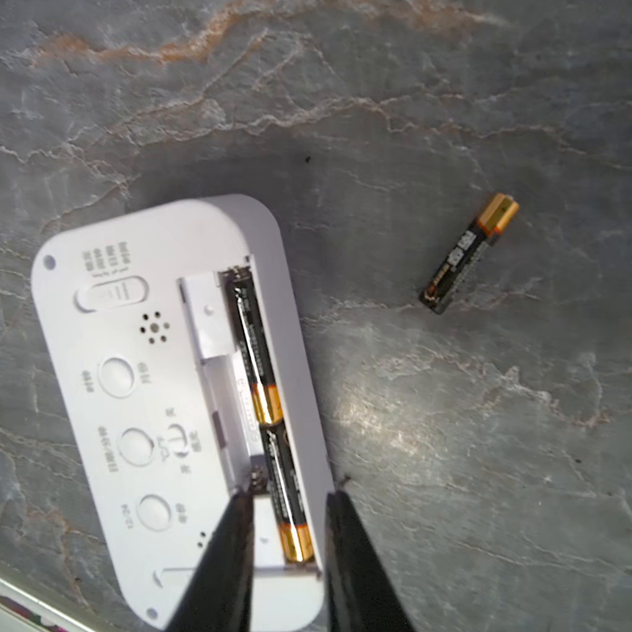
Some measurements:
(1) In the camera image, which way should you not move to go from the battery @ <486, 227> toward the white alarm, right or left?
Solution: Right
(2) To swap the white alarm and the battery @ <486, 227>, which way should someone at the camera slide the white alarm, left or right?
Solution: Right
